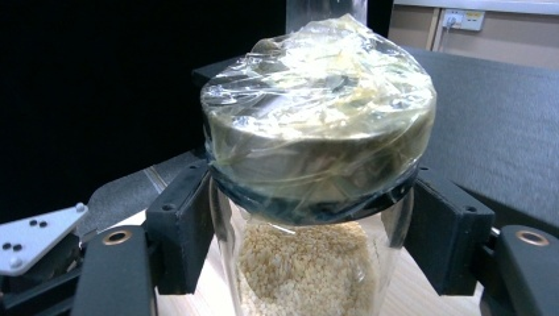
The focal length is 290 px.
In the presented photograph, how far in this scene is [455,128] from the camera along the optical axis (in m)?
0.17

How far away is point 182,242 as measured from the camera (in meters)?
0.07

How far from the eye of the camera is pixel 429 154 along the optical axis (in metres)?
0.15

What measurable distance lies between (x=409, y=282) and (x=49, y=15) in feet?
3.78

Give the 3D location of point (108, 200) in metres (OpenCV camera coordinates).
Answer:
(-0.836, 0.210, 1.400)

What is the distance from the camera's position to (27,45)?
2.841 feet

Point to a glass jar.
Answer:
(317,198)

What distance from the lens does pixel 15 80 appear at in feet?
2.94

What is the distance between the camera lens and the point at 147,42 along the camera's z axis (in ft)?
3.50

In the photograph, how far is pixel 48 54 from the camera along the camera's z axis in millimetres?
909

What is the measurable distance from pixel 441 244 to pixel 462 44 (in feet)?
5.57

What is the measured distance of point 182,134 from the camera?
4.461ft

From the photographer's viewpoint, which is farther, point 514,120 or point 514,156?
point 514,120

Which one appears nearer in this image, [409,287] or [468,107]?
[468,107]

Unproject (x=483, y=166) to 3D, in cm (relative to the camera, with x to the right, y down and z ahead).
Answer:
(10.3, 0.4, 14.3)

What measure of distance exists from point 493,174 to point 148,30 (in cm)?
118.3

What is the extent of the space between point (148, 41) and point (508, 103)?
1155mm

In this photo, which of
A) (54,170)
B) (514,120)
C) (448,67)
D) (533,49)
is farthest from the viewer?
(533,49)
